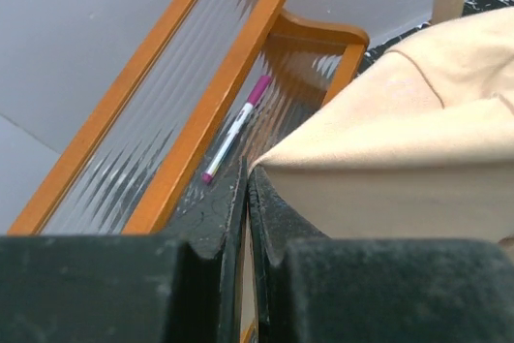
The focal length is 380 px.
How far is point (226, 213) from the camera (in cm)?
9.3
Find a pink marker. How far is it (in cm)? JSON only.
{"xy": [263, 82], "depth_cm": 44.2}
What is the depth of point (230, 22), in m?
0.321
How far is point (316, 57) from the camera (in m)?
0.469
